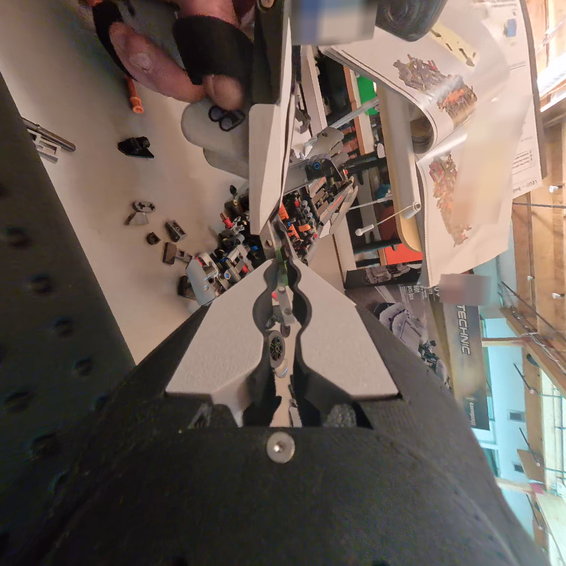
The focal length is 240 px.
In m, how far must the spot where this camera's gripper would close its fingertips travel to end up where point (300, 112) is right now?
0.400

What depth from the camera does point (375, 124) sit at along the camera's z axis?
7.629 ft

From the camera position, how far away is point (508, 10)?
372mm

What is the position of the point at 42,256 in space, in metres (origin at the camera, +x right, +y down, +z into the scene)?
(-0.111, -0.012, 0.110)

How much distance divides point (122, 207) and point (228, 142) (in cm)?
8.9

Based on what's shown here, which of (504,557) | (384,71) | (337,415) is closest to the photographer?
(504,557)

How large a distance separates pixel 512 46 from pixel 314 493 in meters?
0.645

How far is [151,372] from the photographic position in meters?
0.068

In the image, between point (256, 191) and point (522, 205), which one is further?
point (522, 205)

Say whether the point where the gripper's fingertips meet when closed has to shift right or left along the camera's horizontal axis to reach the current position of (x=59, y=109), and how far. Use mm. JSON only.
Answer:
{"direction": "left", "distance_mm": 131}

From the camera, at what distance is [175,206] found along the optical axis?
0.652ft

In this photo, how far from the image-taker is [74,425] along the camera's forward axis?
111 mm

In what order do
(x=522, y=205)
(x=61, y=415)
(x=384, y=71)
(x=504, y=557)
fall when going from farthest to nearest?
(x=522, y=205)
(x=384, y=71)
(x=61, y=415)
(x=504, y=557)

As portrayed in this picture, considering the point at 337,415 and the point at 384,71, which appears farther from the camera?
the point at 384,71

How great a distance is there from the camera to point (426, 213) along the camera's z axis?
360 mm

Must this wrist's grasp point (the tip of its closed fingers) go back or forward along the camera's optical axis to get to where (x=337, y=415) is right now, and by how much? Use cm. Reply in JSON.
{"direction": "back", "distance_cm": 9.4}

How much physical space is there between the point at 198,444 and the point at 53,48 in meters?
0.226

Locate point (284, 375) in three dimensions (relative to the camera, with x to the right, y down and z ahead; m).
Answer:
(0.001, 0.118, 0.303)

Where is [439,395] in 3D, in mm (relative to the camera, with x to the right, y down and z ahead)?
(42, 30, 64)

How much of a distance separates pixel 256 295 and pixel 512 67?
0.592m

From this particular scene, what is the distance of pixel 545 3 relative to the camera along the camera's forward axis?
337.4 cm

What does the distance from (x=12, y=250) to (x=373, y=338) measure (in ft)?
0.497

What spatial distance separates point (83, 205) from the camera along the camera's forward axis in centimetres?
14.3

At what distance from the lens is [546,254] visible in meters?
4.756

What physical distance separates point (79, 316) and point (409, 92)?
1.223 feet

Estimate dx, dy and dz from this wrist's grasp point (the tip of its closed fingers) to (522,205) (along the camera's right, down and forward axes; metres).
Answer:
(4.947, -1.579, 4.759)

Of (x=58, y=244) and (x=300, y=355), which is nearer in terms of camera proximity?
(x=300, y=355)
